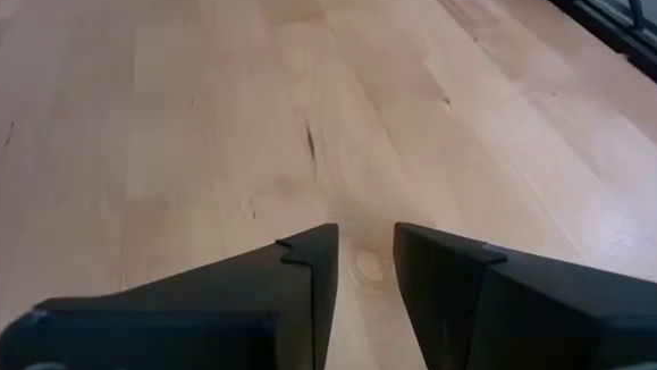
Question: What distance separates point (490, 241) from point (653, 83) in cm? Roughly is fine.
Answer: That's roughly 19 cm.

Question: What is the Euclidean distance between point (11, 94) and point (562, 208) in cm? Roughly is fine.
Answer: Around 34 cm, point to point.

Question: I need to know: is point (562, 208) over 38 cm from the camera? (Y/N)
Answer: N

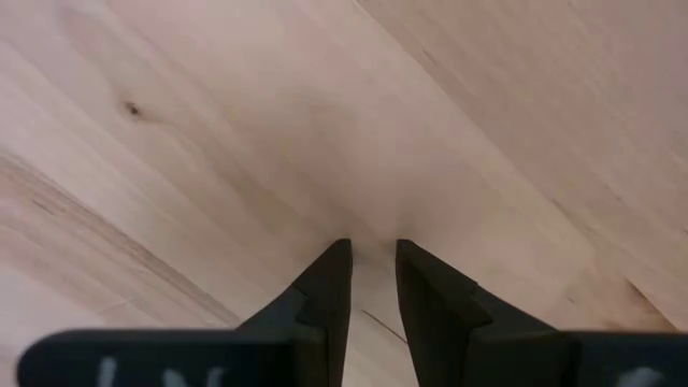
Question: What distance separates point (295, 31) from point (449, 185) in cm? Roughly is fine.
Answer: That's roughly 6 cm.

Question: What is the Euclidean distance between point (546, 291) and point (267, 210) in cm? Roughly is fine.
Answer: Around 9 cm, point to point.

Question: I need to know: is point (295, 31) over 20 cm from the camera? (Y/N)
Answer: N

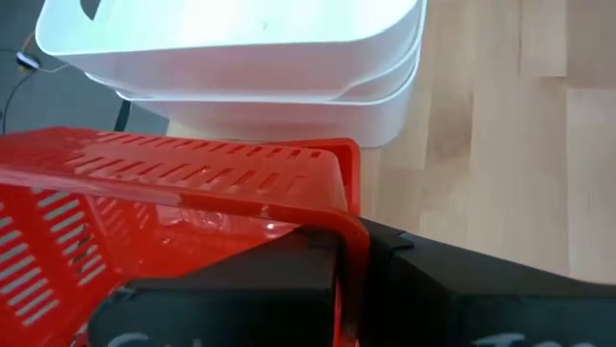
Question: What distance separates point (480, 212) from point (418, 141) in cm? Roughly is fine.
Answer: That's roughly 11 cm.

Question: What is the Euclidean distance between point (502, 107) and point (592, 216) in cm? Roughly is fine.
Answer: Around 15 cm, point to point.

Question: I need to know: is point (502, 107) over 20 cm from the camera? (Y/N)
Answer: Y

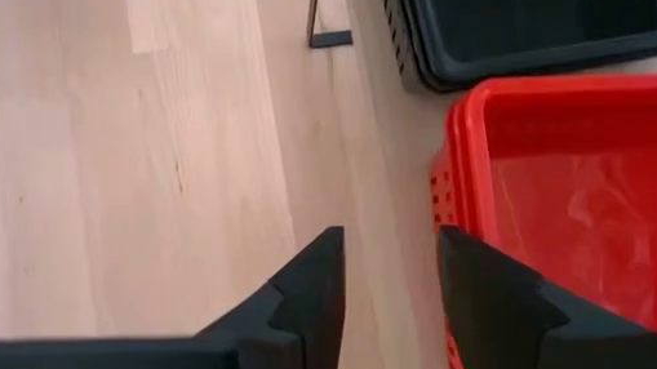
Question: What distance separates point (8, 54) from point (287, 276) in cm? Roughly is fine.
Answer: That's roughly 33 cm.

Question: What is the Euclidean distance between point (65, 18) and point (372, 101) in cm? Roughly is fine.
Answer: Around 24 cm, point to point.

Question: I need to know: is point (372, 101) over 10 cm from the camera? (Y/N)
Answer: Y

